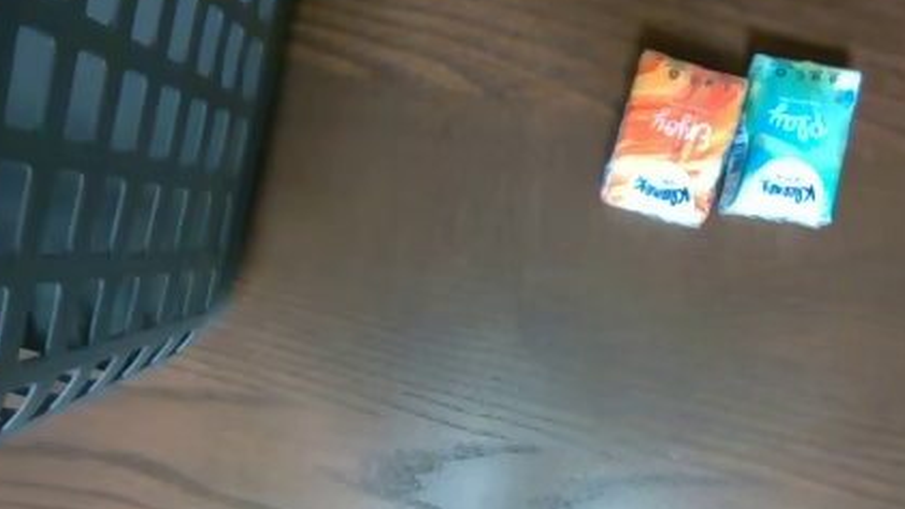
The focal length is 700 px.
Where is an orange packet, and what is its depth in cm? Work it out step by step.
Position in the image: (678, 125)
Endpoints: (650, 215), (696, 67)
Size in pixels = √((696 − 650)² + (215 − 67)²) = 155 px
Physical size ≈ 7.2 cm
Distance = focal length × physical size ÷ size in pixels = 700 × 7.2 ÷ 155 = 32.5 cm
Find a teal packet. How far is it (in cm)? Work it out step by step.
Position in the image: (789, 147)
Endpoints: (774, 219), (806, 63)
Size in pixels = √((806 − 774)² + (219 − 63)²) = 159 px
Physical size ≈ 7.3 cm
Distance = focal length × physical size ÷ size in pixels = 700 × 7.3 ÷ 159 = 32.1 cm
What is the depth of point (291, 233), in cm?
37.9
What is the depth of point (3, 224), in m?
0.183
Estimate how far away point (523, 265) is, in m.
0.375
